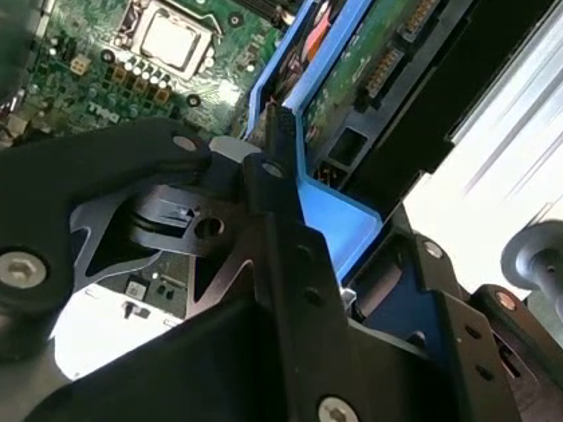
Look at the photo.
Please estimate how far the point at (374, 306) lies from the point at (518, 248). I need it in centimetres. About 43.7 centimeters.
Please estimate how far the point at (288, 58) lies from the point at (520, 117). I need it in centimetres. About 32.0 centimeters.
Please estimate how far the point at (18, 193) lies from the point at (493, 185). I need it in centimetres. About 47.4 centimeters.
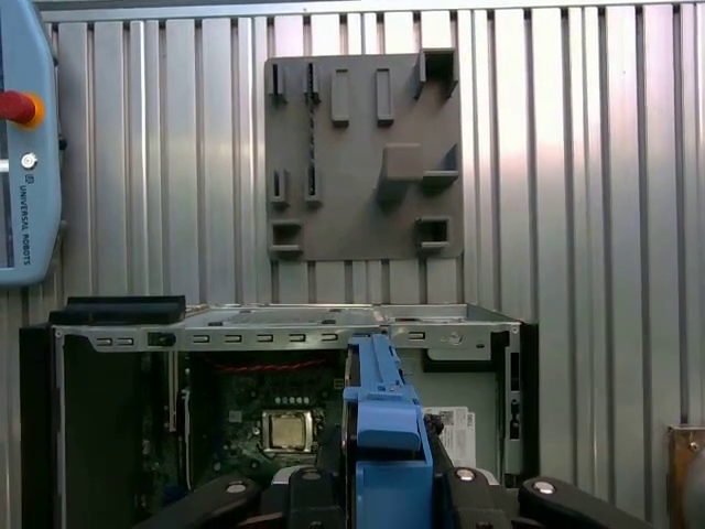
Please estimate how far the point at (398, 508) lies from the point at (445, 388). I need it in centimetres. About 20.0 centimeters.
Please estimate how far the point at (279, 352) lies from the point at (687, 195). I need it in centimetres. About 46.0 centimeters.
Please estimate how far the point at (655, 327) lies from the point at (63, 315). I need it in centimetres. About 55.8 centimeters.
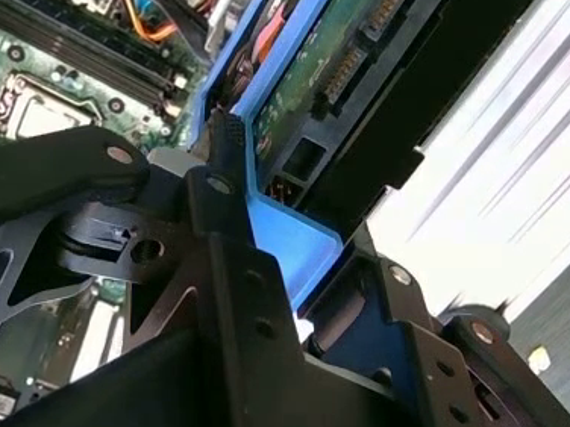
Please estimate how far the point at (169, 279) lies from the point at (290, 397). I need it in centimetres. About 4.4 centimeters.
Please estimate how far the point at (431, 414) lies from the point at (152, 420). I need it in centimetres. About 4.0 centimeters.
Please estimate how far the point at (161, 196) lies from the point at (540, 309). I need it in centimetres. About 172.6 centimeters.
